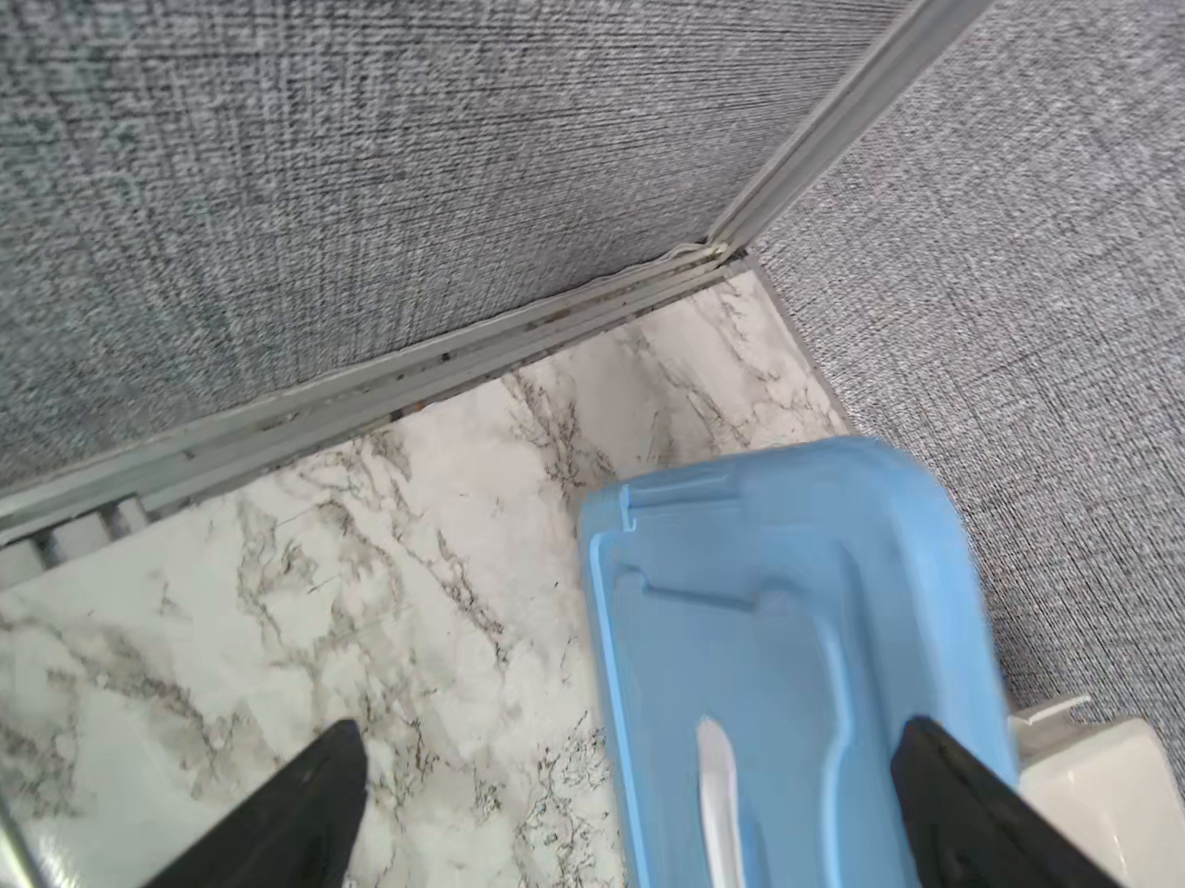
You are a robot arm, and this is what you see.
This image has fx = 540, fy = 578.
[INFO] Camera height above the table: 40.4 cm
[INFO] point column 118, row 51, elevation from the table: 22.8 cm
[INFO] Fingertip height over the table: 30.9 cm
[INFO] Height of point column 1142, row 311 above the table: 26.6 cm
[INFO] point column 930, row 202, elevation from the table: 17.8 cm
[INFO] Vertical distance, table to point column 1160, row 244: 29.9 cm
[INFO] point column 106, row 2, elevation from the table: 24.3 cm
